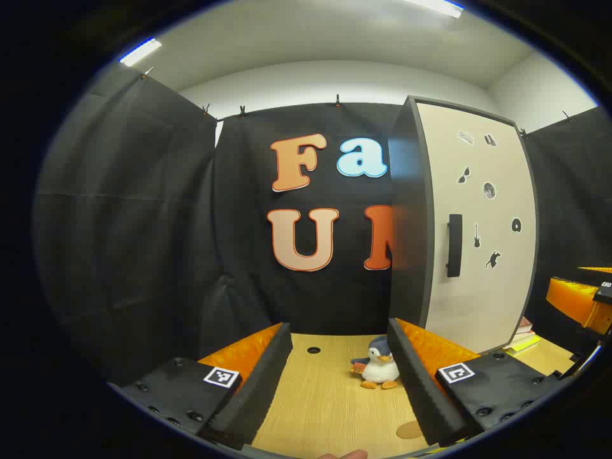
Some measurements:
Given point (270, 280) and point (192, 275), return the one closer to the camera. Point (192, 275) is in front.
Is it point (293, 114) or point (384, 247) that's closer to the camera? Point (384, 247) is nearer.
How far does point (481, 351) lie from the point of view of this shot, in centimetres? 32.9 cm.
What's the camera's distance to point (397, 216), in centimetres? Looks like 63.5 cm.
Compute the depth of point (459, 335) in camera coordinates. I need it in centimetres. Estimated at 34.6 cm.
Q: distance between point (270, 280) and point (384, 247), in centimetres? They're about 57.0 cm apart.
